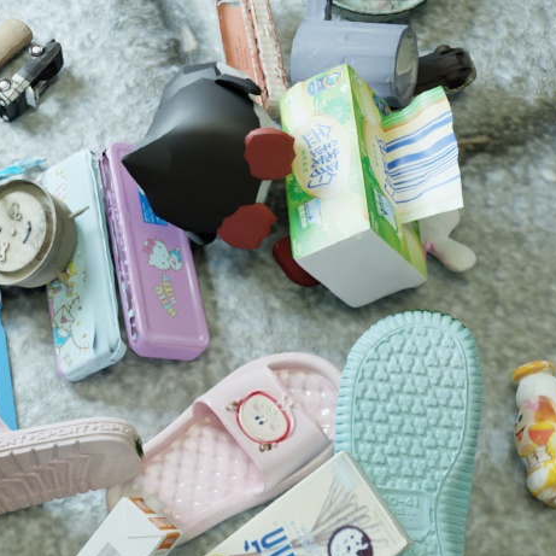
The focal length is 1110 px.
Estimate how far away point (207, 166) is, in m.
0.932
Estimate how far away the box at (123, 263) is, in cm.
98.3
